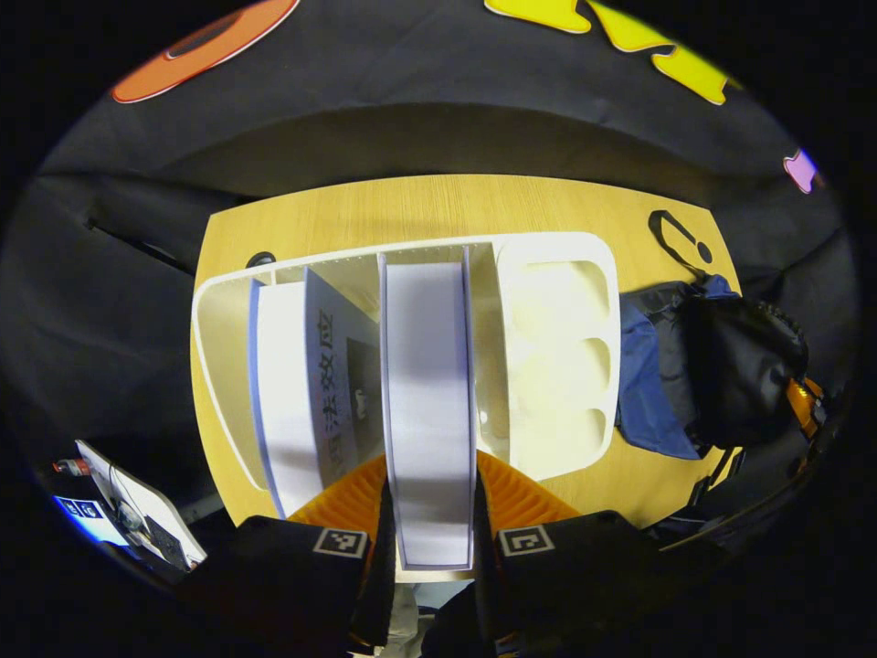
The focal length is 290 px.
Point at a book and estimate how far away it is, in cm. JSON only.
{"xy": [428, 403], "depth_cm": 11.0}
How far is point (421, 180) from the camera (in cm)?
38.6
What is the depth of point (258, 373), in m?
0.116
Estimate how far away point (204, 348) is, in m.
0.173
